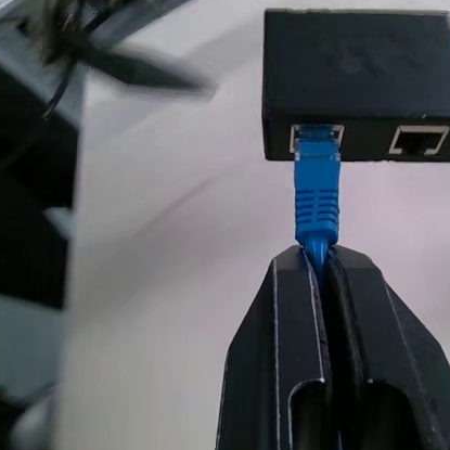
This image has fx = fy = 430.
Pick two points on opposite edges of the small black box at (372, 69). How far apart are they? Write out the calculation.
True size ≈ 4.3 cm
Edge pixels: (371, 160), (373, 11)
Apparent size = √((373 − 371)² + (160 − 11)²) = 149 px
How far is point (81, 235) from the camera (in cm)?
36.8
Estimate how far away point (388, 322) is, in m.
0.067
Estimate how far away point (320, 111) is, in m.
0.107
